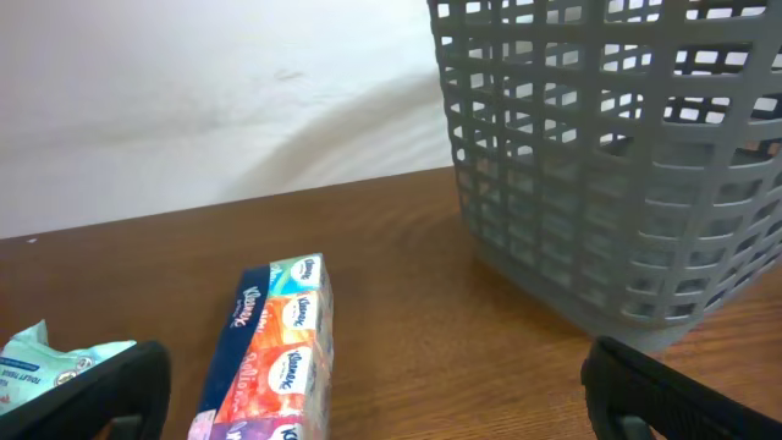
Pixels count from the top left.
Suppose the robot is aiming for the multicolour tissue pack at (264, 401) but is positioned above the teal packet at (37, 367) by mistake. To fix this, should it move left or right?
right
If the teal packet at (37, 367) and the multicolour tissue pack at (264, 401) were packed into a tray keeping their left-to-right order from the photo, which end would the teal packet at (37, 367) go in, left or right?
left
